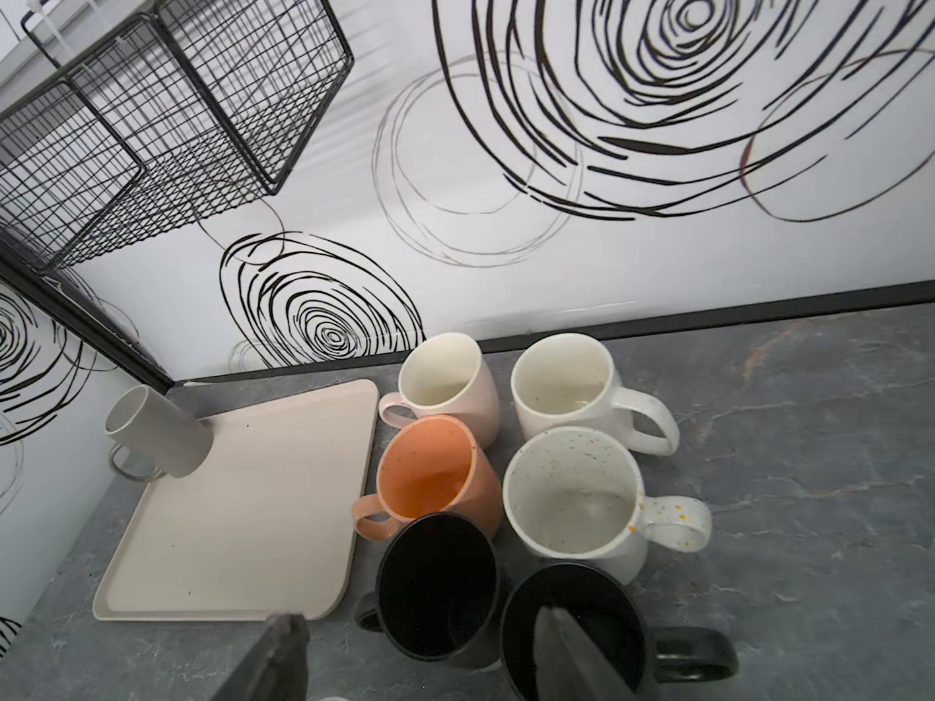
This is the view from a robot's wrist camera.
Distance of the peach mug near (437, 474) from the lens?
Options: 0.701 m | 0.246 m | 1.186 m | 0.415 m
0.415 m

If the gripper were to line up with the peach mug near (437, 474), would it shift left or right?
Options: right | left
right

Are my finger tips less than 0.67 m off from the pale mug near (446, 378)?
Options: Yes | No
Yes

